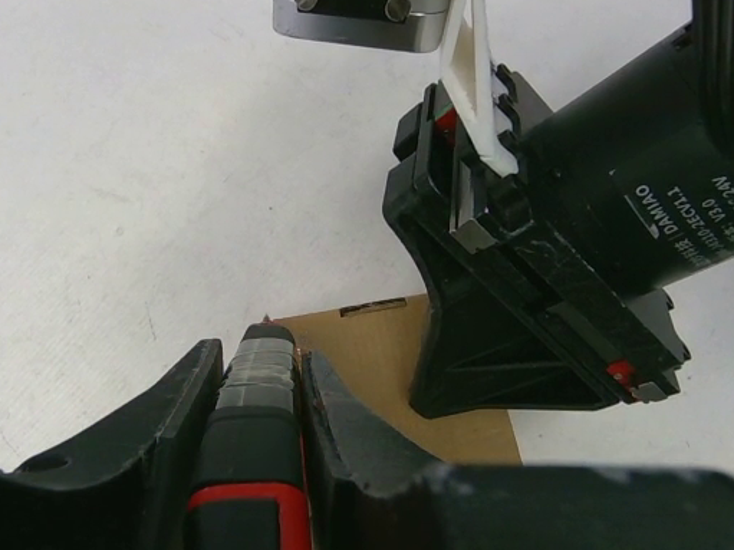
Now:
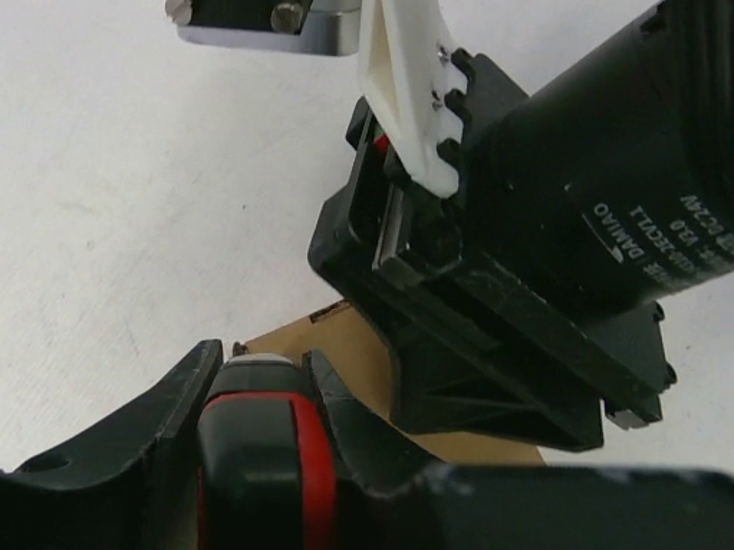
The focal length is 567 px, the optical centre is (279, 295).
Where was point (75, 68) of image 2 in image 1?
[122, 67]
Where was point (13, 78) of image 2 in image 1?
[63, 71]
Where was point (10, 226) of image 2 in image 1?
[45, 207]
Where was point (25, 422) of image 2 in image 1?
[38, 395]
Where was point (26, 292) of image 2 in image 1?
[53, 270]
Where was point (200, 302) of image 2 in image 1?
[220, 294]
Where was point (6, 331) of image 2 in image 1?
[30, 305]
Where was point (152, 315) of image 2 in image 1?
[173, 302]
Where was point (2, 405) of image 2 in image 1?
[18, 376]
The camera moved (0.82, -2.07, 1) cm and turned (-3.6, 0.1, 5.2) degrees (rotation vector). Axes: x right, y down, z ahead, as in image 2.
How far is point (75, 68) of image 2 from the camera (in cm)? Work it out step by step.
Match in image 1: (122, 67)
Lens distortion: small
Corrected for the turn = (122, 67) rotated by (3.6, -0.1, -5.2) degrees = (94, 40)
Disparity in y = 40 − 68 = -28 px
Pixels from centre = 40 − 295 = -255 px
Depth = (focal length × move down − pixels from centre × move ahead) / disparity = (567 × (-2.07) − (-255) × 1) / (-28) = (-1173.69 − (-255)) / (-28) = -918.69 / (-28) = 32.8 cm
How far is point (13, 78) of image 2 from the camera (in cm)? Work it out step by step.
Match in image 1: (63, 71)
Lens distortion: small
Corrected for the turn = (63, 71) rotated by (3.6, -0.1, -5.2) degrees = (35, 50)
Disparity in y = 50 − 78 = -28 px
Pixels from centre = 50 − 295 = -245 px
Depth = (focal length × move down − pixels from centre × move ahead) / disparity = (567 × (-2.07) − (-245) × 1) / (-28) = (-1173.69 − (-245)) / (-28) = -928.69 / (-28) = 33.2 cm
